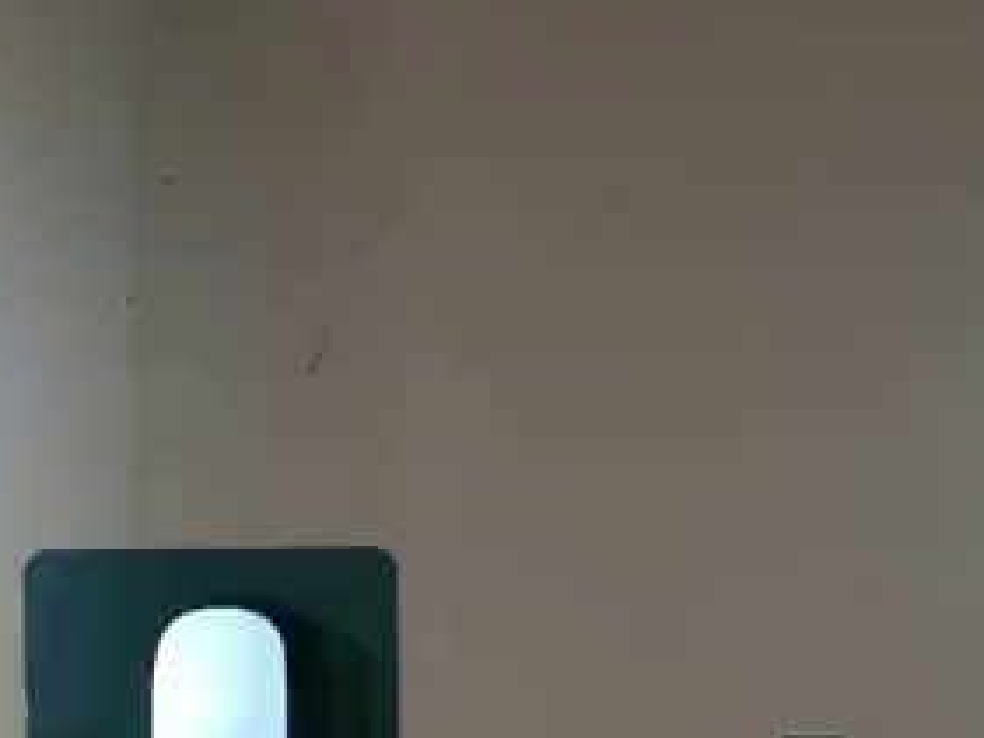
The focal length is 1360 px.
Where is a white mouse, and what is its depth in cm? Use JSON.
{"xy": [218, 669], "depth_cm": 56.6}
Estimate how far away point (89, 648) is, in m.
0.592
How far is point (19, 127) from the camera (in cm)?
58.2
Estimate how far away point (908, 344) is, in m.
0.590
